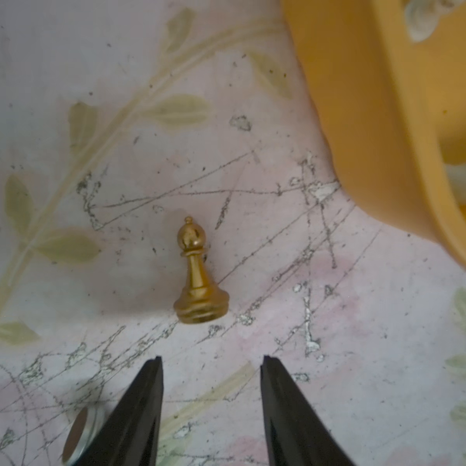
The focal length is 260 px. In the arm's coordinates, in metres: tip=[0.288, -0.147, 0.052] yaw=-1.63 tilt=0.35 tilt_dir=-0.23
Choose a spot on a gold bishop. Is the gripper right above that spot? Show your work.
Gold bishop: at (199, 278)
Going straight down, the gripper lands at: (207, 321)
Gap right in the image: about -0.005 m
Gap up in the image: about 0.026 m
Image right, in the arm's axes = (cos(yaw), sin(yaw)) = (cos(-1.63), sin(-1.63)) = (-0.059, -0.998)
Image up, in the arm's axes = (-sin(yaw), cos(yaw)) = (0.998, -0.059)
Move = gap right * image right + gap up * image up = -0.005 * (-0.059, -0.998) + 0.026 * (0.998, -0.059) = (0.026, 0.003) m
Target = tip + move = (0.288, -0.147) + (0.026, 0.003) = (0.314, -0.144) m
Length of the move = sqrt(0.026^2 + 0.003^2) = 0.026 m
Lined up (within 0.02 m)? 0.026 >= 0.02, so no
